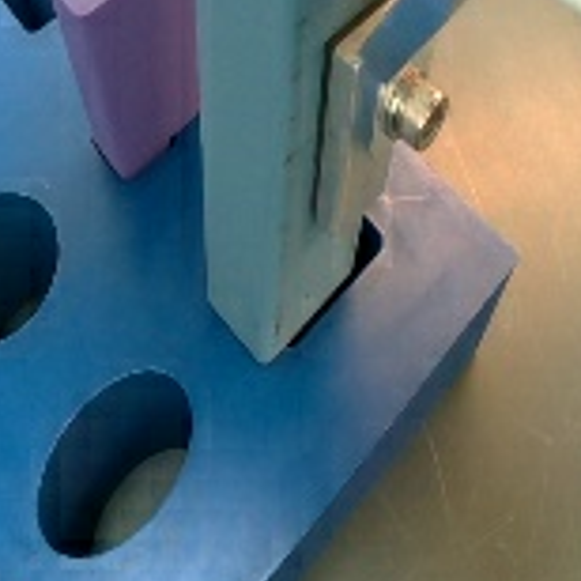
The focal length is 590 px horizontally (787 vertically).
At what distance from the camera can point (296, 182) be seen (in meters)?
0.136

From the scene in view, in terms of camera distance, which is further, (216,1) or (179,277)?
(179,277)

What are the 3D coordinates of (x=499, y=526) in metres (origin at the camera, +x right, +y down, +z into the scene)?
(0.069, 0.058, 0.200)

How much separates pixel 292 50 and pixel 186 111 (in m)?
0.091

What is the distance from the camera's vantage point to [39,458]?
156mm

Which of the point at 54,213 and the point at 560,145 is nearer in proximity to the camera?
the point at 54,213

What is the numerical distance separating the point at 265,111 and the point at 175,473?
114mm

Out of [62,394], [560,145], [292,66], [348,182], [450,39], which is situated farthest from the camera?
[450,39]

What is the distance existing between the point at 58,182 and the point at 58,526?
0.082 meters

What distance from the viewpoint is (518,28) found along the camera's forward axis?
0.952 feet

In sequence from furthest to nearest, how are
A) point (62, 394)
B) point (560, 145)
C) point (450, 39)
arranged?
point (450, 39) → point (560, 145) → point (62, 394)

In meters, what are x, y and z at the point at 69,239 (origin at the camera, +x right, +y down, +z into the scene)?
(-0.070, -0.012, 0.183)

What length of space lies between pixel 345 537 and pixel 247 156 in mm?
109

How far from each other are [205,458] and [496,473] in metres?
0.106

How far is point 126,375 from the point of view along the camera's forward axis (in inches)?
6.52

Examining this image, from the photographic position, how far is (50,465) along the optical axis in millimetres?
157

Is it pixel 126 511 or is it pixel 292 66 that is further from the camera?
pixel 126 511

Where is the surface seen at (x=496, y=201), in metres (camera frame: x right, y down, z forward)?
(0.086, -0.028, 0.250)

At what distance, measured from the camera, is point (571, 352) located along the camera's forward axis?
0.735 feet

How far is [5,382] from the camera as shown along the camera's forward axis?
16.4 centimetres

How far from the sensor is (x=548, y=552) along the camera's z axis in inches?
7.74

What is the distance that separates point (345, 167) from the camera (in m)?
0.132
